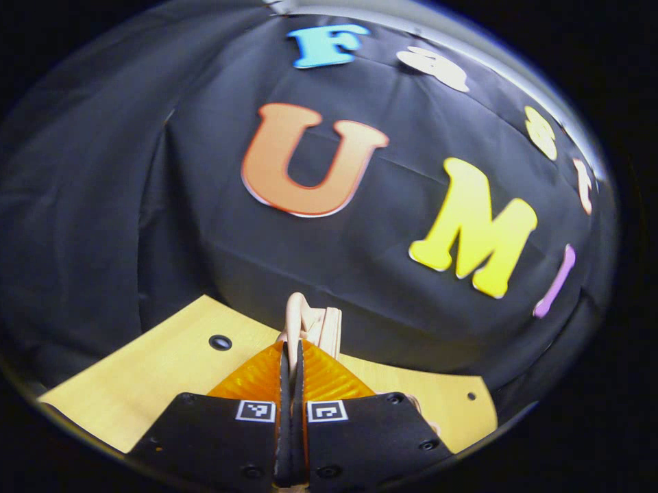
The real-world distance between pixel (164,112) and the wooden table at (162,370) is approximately 26 inches.
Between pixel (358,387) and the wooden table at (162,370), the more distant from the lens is the wooden table at (162,370).
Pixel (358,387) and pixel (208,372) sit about 14 inches from each other.
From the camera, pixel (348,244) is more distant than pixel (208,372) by 7 inches.
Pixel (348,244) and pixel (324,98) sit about 15 inches from each other.
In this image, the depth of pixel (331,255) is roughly 18 inches.
